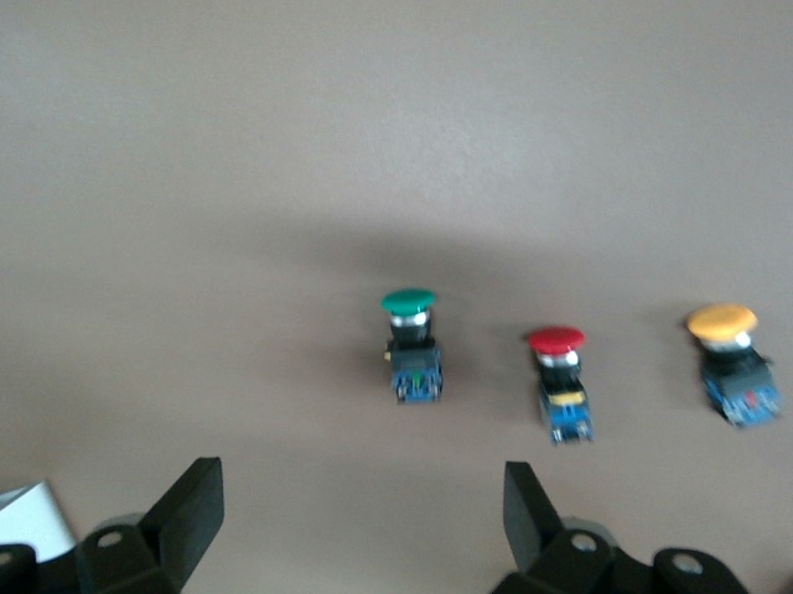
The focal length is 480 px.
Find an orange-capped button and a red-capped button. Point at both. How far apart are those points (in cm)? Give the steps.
Orange-capped button: pixel (734, 360), depth ≈ 32.6 cm
Red-capped button: pixel (561, 379), depth ≈ 33.6 cm
Offset across the image ≈ 11.6 cm
Depth offset = 33.6 − 32.6 = 1.0 cm
Straight-line distance = √(offset across the image² + depth offset²) = √(11.6² + 1.0²) = 11.6 cm
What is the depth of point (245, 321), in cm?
37.3
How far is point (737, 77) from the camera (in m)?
0.309
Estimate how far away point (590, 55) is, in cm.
31.4
